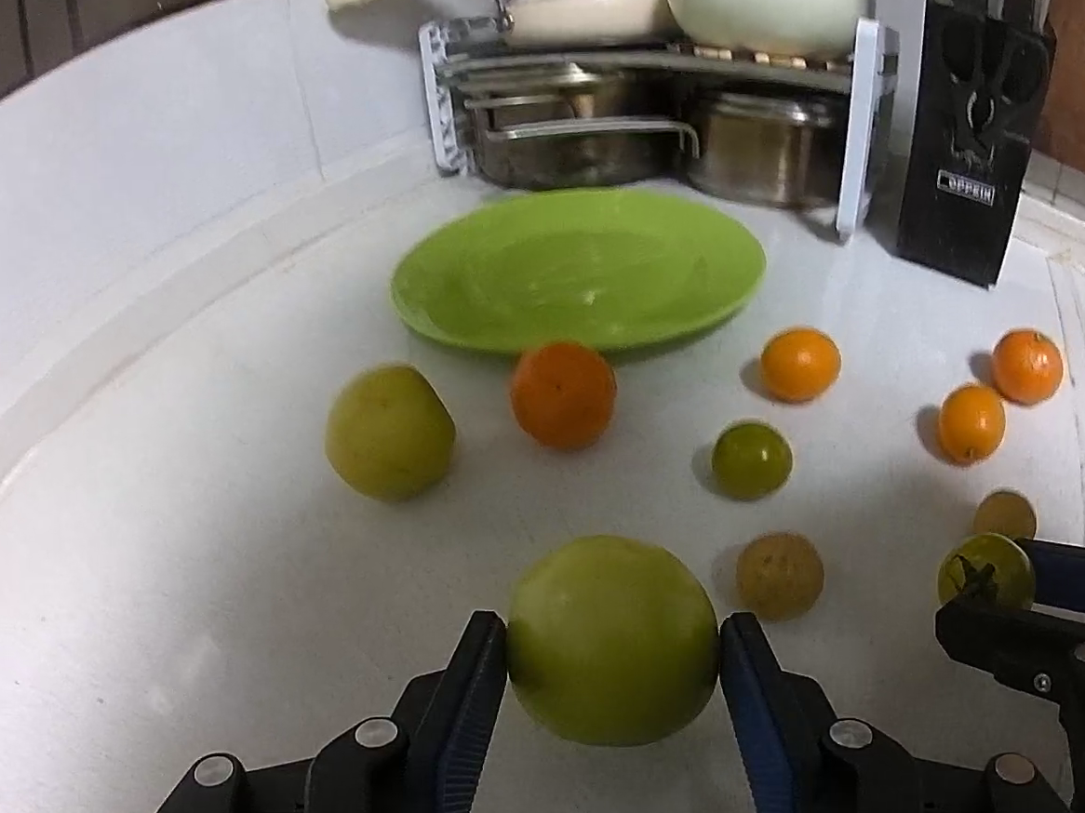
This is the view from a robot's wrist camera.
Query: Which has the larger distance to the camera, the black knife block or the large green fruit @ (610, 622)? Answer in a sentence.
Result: Between the black knife block and the large green fruit @ (610, 622), the object deeper in the scene is the black knife block.
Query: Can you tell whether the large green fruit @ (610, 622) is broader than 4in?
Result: no
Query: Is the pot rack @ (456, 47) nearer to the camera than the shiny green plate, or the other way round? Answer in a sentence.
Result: Measured from the camera, the closer of the shiny green plate and the pot rack @ (456, 47) is the shiny green plate.
